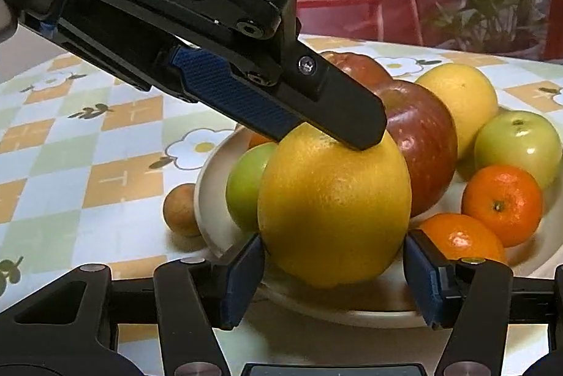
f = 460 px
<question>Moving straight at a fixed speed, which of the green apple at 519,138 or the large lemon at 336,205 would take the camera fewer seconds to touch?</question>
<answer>The large lemon.</answer>
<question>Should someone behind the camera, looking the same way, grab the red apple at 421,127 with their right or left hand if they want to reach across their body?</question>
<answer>Left.</answer>
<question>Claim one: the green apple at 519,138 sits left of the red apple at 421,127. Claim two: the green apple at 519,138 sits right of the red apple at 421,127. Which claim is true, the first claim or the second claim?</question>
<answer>The second claim.</answer>
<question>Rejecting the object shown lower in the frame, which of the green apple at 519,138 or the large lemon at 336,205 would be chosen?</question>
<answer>The green apple.</answer>
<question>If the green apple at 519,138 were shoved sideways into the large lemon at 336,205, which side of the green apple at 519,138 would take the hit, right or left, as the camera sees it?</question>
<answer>Left.</answer>
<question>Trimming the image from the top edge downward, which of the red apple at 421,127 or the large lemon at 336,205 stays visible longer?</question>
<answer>The large lemon.</answer>
